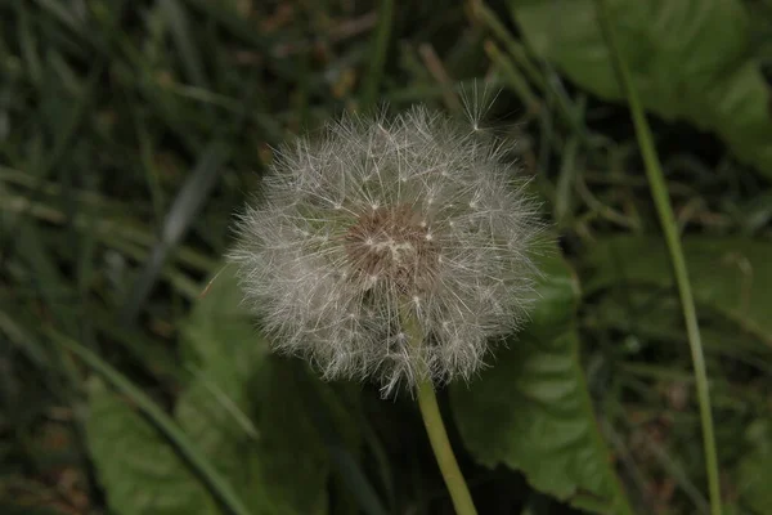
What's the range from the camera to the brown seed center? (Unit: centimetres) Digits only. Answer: 19.4
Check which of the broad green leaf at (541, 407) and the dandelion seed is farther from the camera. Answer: broad green leaf
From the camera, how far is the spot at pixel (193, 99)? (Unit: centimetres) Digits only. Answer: 31.6
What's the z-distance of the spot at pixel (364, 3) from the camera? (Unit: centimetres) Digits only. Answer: 32.5
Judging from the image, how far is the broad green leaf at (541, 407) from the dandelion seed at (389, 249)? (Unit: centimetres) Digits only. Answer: 5.1
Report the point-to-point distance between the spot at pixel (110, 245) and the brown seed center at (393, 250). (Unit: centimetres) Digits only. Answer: 13.3
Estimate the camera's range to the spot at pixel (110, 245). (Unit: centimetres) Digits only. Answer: 31.2
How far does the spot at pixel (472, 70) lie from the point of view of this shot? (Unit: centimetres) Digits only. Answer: 30.5
